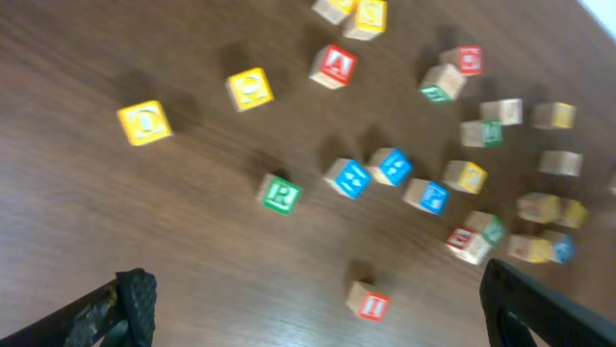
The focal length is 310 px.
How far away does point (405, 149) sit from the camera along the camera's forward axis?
374 millimetres

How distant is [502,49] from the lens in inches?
16.05

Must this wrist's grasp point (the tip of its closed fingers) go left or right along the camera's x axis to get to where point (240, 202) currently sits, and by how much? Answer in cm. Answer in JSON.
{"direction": "left", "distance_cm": 6.8}

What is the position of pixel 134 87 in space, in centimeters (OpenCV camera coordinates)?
(-15.6, -7.8, 27.8)

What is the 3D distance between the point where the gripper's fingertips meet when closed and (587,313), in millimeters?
66

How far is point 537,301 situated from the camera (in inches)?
2.71

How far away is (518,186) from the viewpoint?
0.44 metres

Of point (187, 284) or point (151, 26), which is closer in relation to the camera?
point (151, 26)

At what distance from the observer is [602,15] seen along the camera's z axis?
452mm

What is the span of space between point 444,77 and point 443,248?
0.21 m

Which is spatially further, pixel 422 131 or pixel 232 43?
pixel 422 131

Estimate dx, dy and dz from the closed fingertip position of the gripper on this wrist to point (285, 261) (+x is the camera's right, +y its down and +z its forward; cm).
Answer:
(-2.4, 6.1, 24.4)

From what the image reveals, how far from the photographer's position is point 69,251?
274 mm

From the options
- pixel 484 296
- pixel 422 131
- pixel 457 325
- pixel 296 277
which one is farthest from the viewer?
pixel 457 325

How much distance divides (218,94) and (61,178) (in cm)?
15.4

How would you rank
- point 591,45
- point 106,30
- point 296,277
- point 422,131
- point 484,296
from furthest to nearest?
point 591,45 → point 422,131 → point 296,277 → point 106,30 → point 484,296

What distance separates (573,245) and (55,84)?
697 mm

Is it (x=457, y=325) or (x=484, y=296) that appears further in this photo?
(x=457, y=325)

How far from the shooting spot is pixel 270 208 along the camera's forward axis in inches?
11.69

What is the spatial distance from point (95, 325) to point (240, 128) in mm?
256

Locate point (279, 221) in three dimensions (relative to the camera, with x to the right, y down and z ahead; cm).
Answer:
(-3.1, 5.0, 33.3)

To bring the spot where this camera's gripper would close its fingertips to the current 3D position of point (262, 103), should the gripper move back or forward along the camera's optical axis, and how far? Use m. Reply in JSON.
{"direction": "forward", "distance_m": 0.190}

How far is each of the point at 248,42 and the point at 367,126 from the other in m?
0.15

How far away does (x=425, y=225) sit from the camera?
393 millimetres

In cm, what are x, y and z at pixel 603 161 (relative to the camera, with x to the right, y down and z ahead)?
(46.9, -2.0, 49.3)

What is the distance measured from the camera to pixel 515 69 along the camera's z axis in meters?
0.42

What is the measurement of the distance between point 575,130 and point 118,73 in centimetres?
60.1
